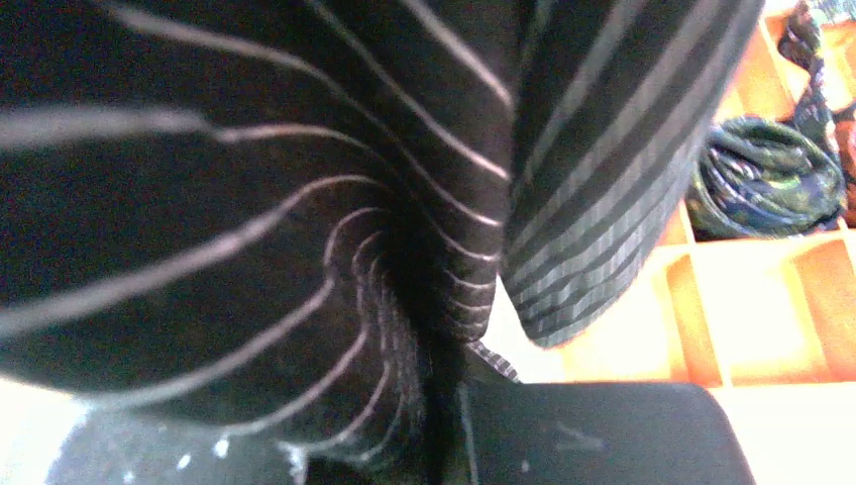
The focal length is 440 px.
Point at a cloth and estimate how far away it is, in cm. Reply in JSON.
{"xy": [768, 181], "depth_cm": 24.5}
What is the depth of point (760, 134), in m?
0.25
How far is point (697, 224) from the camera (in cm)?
27.0
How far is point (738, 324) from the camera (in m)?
0.28
